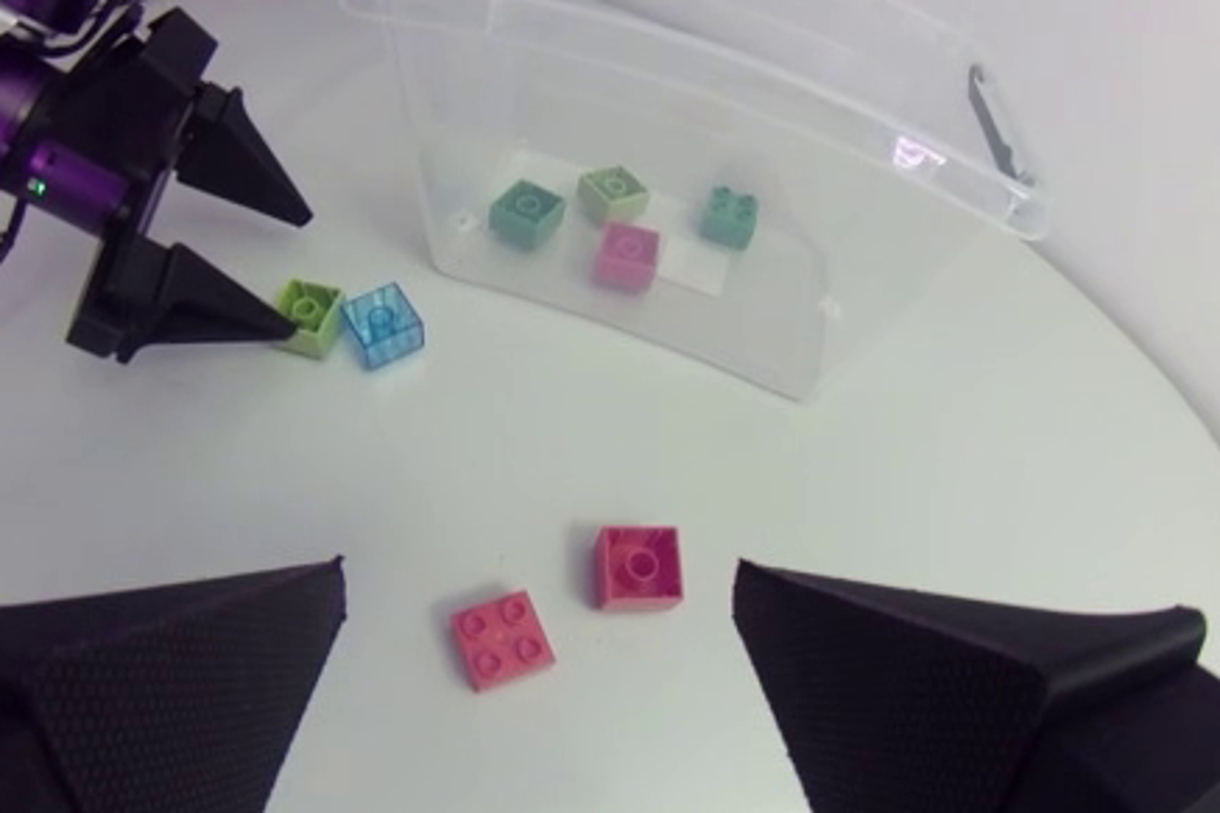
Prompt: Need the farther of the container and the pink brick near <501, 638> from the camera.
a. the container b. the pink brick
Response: b

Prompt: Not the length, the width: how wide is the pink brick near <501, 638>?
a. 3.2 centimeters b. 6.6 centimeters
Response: a

